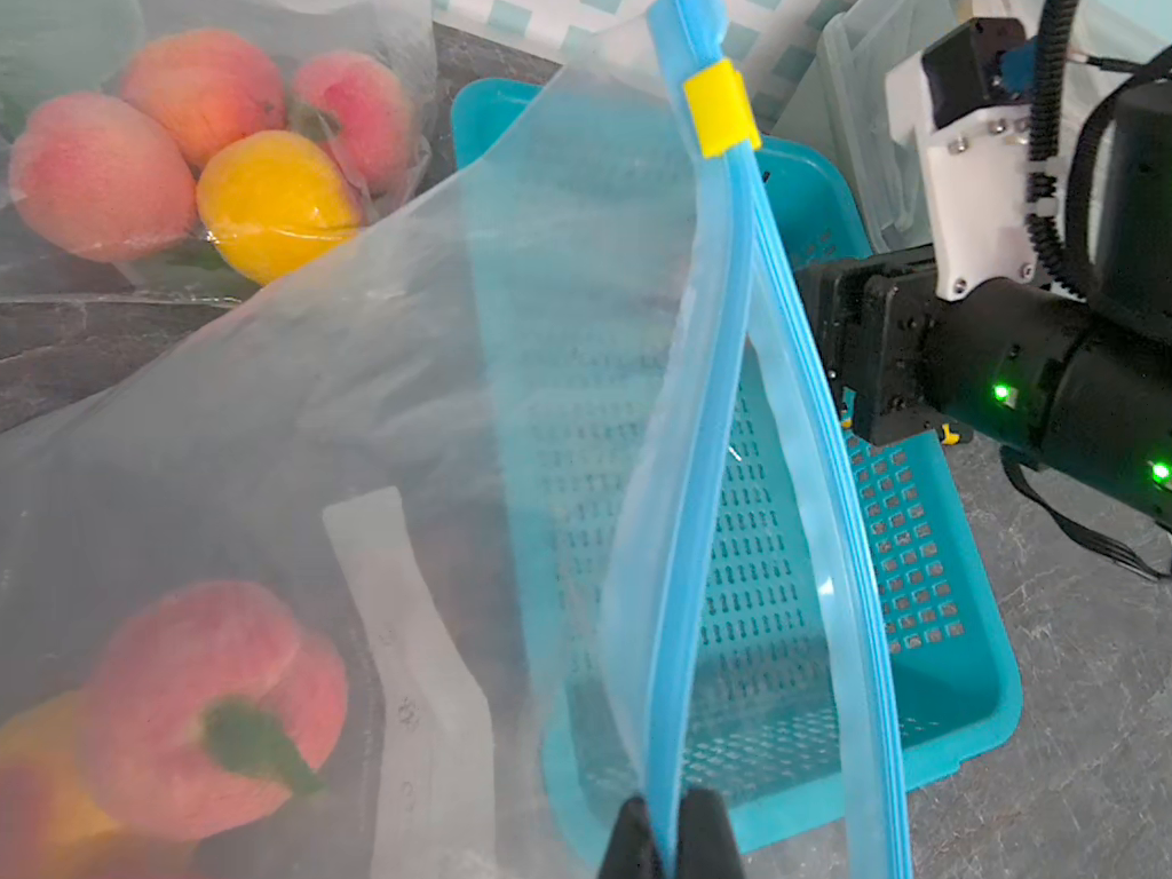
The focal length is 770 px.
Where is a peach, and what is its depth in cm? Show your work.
Pixel: (97, 168)
Edges: (66, 250), (145, 116)
Span in pixels = sqrt((145 - 66)**2 + (250 - 116)**2) = 156 px
Physical span ~ 6.7 cm
Depth = focal length * physical span / span in pixels = 770 * 6.7 / 156 = 33.1 cm
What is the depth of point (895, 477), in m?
0.464
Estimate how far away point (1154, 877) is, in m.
0.535
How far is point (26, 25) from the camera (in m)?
0.401
